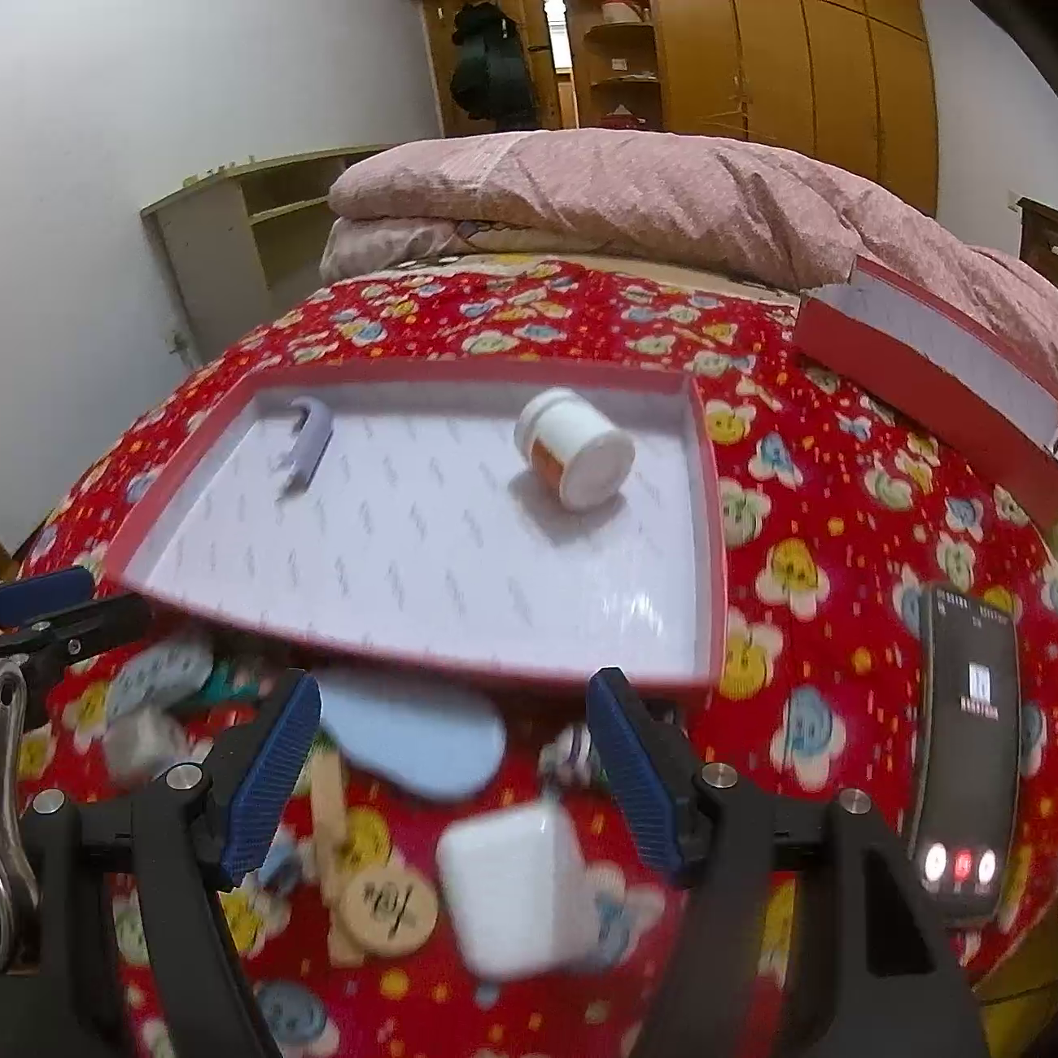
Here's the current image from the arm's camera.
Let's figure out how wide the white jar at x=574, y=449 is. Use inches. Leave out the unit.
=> 2.2
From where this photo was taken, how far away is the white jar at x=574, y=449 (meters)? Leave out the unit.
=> 0.203
